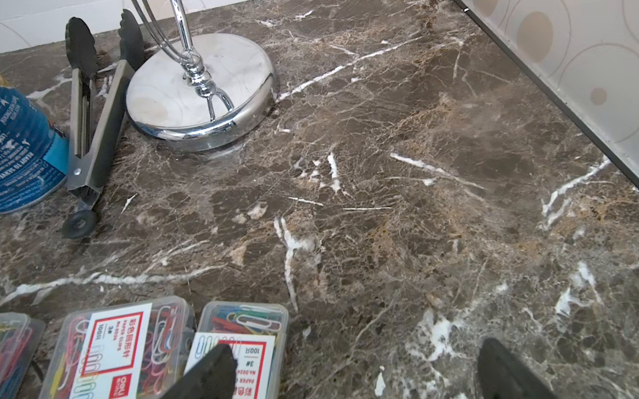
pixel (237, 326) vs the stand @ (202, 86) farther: The stand @ (202, 86)
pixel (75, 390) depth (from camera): 18.0 centimetres
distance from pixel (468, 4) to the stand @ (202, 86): 43.3 centimetres
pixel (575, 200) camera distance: 21.6 centimetres
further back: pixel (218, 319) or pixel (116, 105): Pixel (116, 105)
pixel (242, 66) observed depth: 30.7 centimetres
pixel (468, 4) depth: 44.6 centimetres
